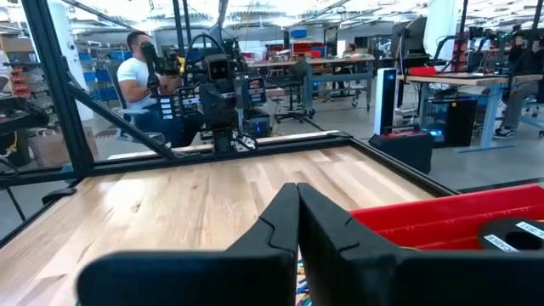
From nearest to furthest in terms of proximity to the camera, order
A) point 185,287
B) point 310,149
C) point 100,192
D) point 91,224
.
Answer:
point 185,287
point 91,224
point 100,192
point 310,149

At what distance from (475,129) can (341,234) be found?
3805 mm

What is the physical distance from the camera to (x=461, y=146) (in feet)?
9.56

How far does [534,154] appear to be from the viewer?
248.2 centimetres

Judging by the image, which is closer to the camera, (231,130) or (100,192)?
(100,192)

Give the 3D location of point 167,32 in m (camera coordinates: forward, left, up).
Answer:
(3.658, 1.385, 1.583)

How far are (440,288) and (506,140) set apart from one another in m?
3.71

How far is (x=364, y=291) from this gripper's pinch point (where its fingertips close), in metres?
0.06

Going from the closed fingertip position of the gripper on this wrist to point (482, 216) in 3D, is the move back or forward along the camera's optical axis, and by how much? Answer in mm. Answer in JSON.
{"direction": "forward", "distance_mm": 186}

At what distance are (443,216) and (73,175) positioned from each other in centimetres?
75.6

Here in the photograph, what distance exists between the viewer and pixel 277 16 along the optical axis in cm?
403.7

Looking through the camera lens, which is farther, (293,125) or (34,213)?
(293,125)

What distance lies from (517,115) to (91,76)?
190.91 inches

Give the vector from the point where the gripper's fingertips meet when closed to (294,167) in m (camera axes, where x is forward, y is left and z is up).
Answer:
(0.510, -0.042, -0.018)

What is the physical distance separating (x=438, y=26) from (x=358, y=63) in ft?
3.64

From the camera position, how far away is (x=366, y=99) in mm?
4290

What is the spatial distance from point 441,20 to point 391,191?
12.381 feet

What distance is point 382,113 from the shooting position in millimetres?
2390

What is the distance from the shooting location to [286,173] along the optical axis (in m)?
0.59

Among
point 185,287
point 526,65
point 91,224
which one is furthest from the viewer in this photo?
point 526,65

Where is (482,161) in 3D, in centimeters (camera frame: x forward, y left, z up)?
(241.3, -187.6, -9.1)

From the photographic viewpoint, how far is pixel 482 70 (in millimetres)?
2659

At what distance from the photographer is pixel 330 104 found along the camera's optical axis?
452.7 cm

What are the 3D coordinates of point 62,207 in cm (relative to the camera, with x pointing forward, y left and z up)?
(50.2, 38.5, -10.5)

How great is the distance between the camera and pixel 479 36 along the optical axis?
9.023 ft

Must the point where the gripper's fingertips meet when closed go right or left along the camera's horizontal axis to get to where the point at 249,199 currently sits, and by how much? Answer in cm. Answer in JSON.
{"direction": "left", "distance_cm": 5.0}

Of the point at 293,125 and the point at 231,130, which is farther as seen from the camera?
the point at 293,125
